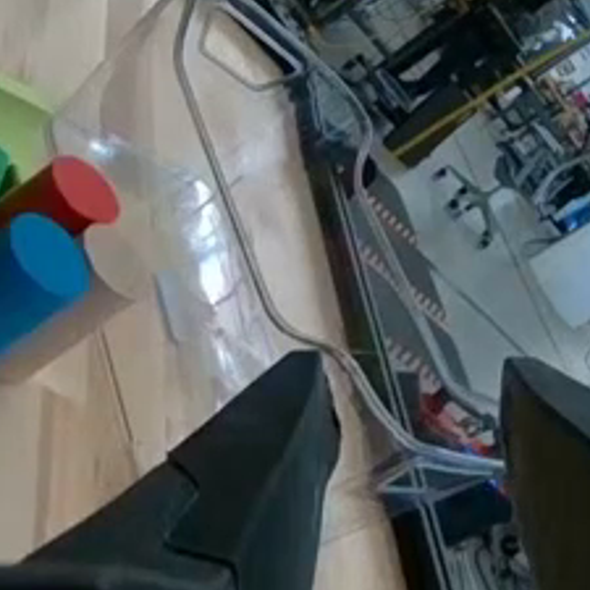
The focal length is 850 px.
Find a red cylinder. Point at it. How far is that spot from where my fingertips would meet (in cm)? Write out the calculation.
Where the fingertips would meet: pixel (423, 388), depth ≈ 10.9 cm
Red cylinder: pixel (66, 190), depth ≈ 28.5 cm
Forward = object depth - fingertip depth = 28.5 - 10.9 = 17.6 cm
Right of the fingertips ≈ -10.3 cm
Down from the fingertips ≈ -3.7 cm
Distance = √(forward² + right² + down²) = √(17.6² + (-10.3)² + (-3.7)²) = 20.7 cm
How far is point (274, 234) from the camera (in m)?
0.59
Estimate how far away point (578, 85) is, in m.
4.54
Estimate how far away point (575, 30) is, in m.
4.52
